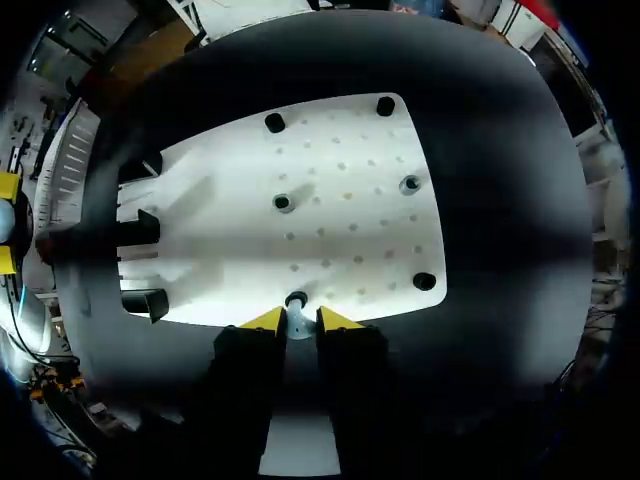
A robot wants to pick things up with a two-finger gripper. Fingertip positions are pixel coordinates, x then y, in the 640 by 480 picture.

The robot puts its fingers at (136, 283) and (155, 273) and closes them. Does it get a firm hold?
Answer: No

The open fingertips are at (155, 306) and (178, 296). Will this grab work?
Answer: Yes

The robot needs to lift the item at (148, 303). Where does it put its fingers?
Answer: [[155, 261], [181, 342]]

